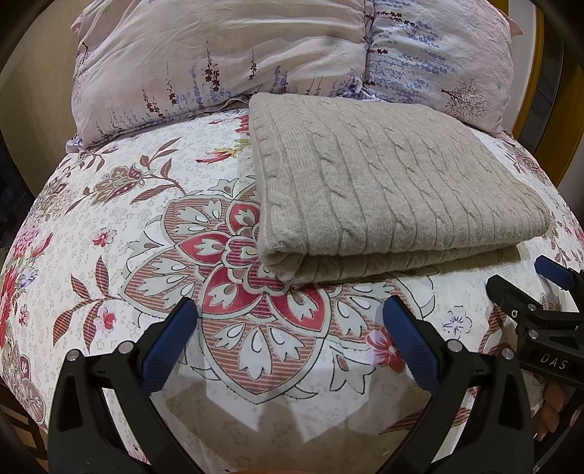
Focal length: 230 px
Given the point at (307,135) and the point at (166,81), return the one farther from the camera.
point at (166,81)
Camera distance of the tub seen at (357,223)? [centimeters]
no tub in view
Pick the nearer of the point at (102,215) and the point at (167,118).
point at (102,215)
